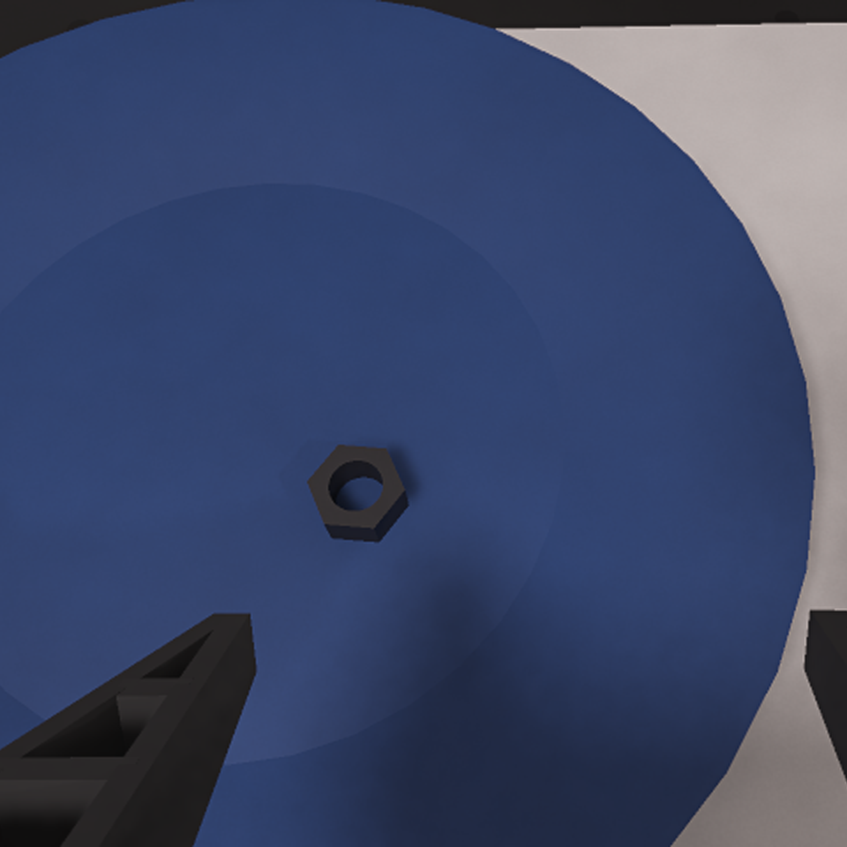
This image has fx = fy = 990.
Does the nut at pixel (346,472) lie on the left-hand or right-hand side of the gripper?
Left.
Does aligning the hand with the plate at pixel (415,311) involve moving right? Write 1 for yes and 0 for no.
0
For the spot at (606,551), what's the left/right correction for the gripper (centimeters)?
1.8 cm right.
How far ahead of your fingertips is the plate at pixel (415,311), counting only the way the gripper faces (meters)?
Roughly 0.135 m.
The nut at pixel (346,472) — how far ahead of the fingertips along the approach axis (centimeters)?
Roughly 9.8 cm.
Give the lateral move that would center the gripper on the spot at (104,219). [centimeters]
11.3 cm left.
